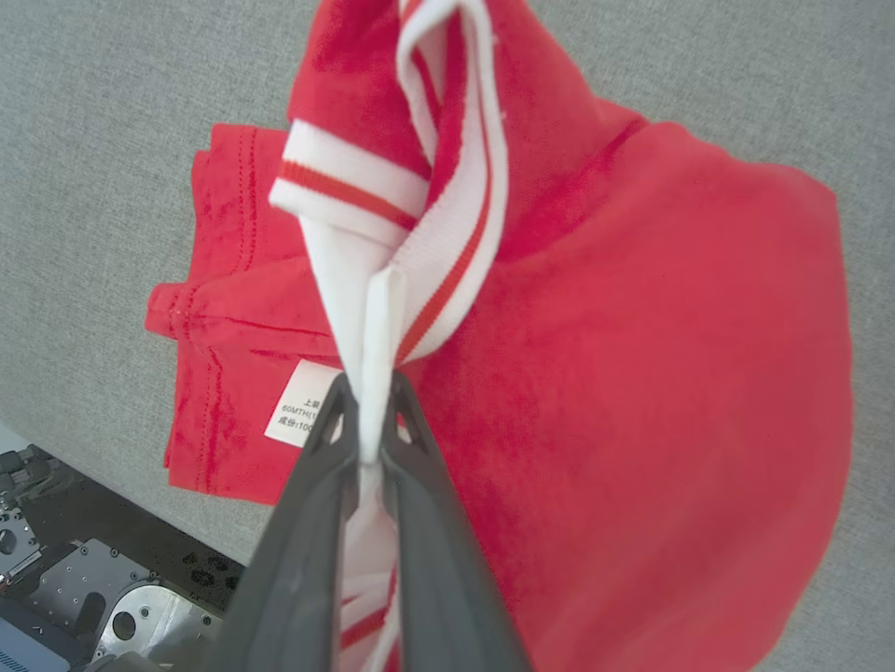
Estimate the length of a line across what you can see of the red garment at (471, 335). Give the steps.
Physical size: about 26.8 cm
Endpoints: (162, 335), (848, 335)
Apparent size = 848 - 162 = 686 px
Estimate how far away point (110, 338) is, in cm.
20.8
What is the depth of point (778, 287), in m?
0.16
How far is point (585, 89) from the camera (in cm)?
16.6
